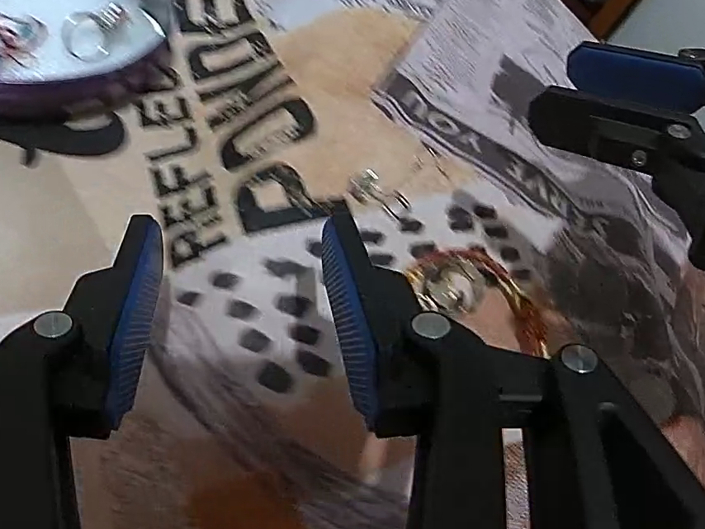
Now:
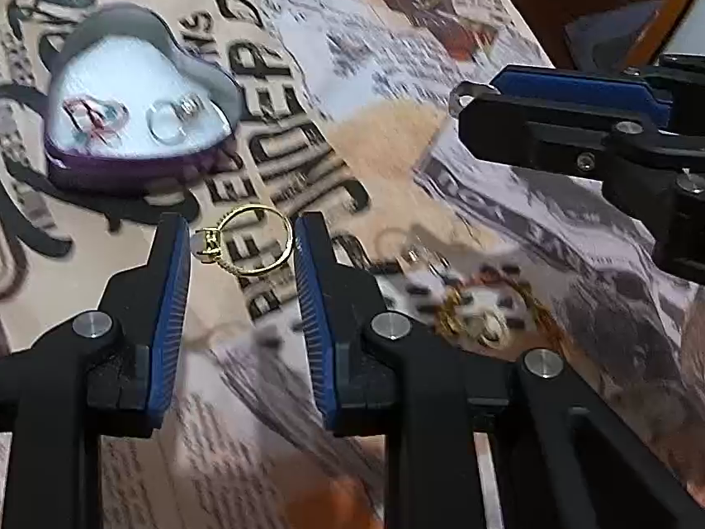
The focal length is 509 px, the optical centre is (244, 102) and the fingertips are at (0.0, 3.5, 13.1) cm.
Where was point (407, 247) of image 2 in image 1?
[359, 182]
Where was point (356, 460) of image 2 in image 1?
[270, 443]
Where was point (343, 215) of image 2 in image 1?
[283, 143]
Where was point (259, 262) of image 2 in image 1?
[186, 196]
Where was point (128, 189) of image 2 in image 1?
[46, 114]
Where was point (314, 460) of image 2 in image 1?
[223, 443]
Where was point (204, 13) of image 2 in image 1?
out of view
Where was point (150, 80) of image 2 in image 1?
out of view
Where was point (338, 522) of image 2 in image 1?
[249, 521]
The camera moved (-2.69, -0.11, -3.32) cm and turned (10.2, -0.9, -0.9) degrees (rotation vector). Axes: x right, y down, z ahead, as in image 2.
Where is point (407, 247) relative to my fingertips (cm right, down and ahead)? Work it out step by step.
In image 1: (359, 182)
Lens distortion: too large to triangulate
Estimated depth ≈ 21.1 cm
Right of the camera ≈ 7.3 cm
Down from the camera ≈ 6.4 cm
Offset = (right, down, depth) - fingertips = (7.3, 6.4, 21.1) - (0.0, 3.5, 13.1) = (7.3, 2.9, 8.0) cm
Between the fingers? no
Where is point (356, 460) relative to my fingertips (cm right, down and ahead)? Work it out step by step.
In image 1: (270, 443)
Lens distortion: too large to triangulate
Estimated depth ≈ 13.0 cm
Right of the camera ≈ 3.6 cm
Down from the camera ≈ 11.5 cm
Offset = (right, down, depth) - fingertips = (3.6, 11.5, 13.0) - (0.0, 3.5, 13.1) = (3.6, 8.0, -0.1) cm
Between the fingers? no
